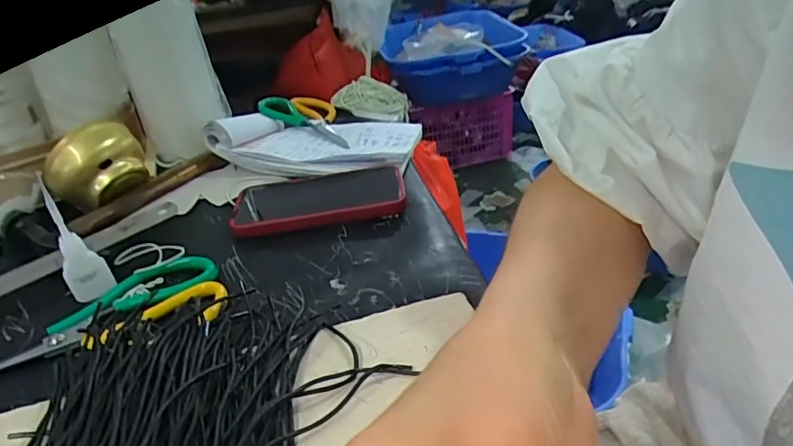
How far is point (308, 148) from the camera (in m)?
0.586
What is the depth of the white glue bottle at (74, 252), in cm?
41.7
